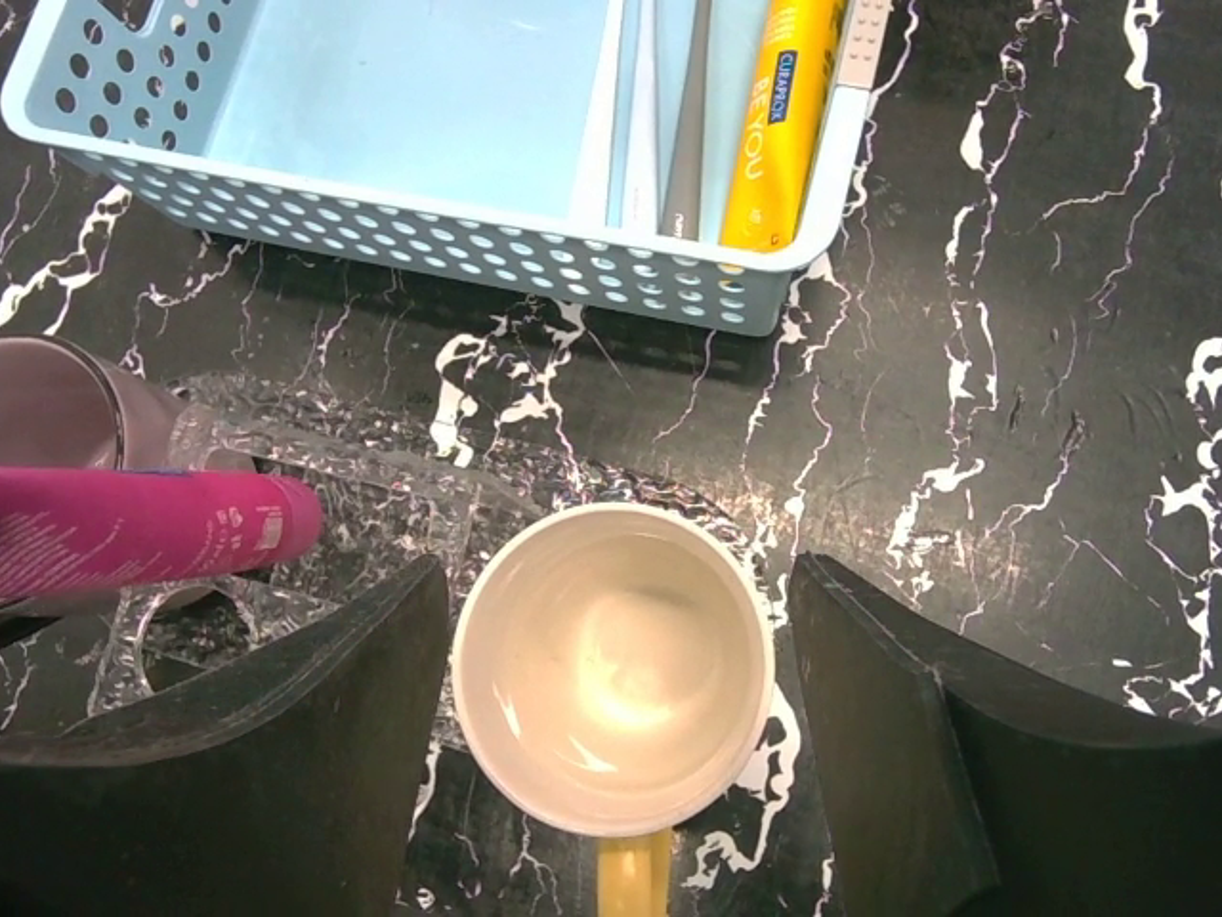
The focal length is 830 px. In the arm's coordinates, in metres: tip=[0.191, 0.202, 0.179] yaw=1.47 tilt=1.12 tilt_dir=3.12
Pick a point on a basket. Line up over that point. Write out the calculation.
Basket: at (172, 100)
Spot straight below the gripper: (669, 615)
Offset right in the picture ≈ -0.206 m
Offset up in the picture ≈ 0.216 m
Picture right, in the arm's axes = (cos(yaw), sin(yaw)) = (cos(1.47), sin(1.47)) = (0.101, 0.995)
Picture up, in the arm's axes = (-sin(yaw), cos(yaw)) = (-0.995, 0.101)
Move = offset right · picture right + offset up · picture up = -0.206 · (0.101, 0.995) + 0.216 · (-0.995, 0.101) = (-0.236, -0.183) m
Goal = tip + move = (0.191, 0.202) + (-0.236, -0.183) = (-0.045, 0.019) m
Distance to move = √((-0.236)² + (-0.183)²) = 0.299 m
Already lined up (within 0.02 m)? 0.299 ≥ 0.02, so no
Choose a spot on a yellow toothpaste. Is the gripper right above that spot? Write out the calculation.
Yellow toothpaste: at (789, 65)
Spot straight below the gripper: (669, 615)
Offset right in the picture ≈ 0.051 m
Offset up in the picture ≈ 0.204 m
Picture right, in the arm's axes = (cos(yaw), sin(yaw)) = (cos(1.47), sin(1.47)) = (0.101, 0.995)
Picture up, in the arm's axes = (-sin(yaw), cos(yaw)) = (-0.995, 0.101)
Move = offset right · picture right + offset up · picture up = 0.051 · (0.101, 0.995) + 0.204 · (-0.995, 0.101) = (-0.198, 0.071) m
Goal = tip + move = (0.191, 0.202) + (-0.198, 0.071) = (-0.007, 0.273) m
Distance to move = √((-0.198)² + 0.071²) = 0.210 m
Lined up (within 0.02 m)? 0.210 ≥ 0.02, so no
